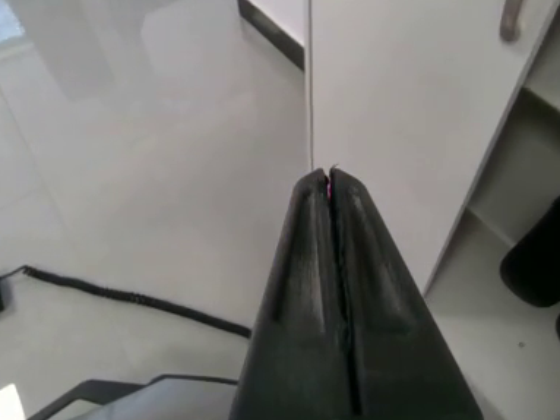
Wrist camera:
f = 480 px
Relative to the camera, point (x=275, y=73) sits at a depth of 120.5 centimeters.
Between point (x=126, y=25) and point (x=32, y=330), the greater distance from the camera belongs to point (x=126, y=25).
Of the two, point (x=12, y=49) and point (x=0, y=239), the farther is point (x=12, y=49).
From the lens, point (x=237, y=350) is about 85.6 centimeters away.
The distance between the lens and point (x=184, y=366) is 84.1 centimeters.
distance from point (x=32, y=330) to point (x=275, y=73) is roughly 78.1 centimeters
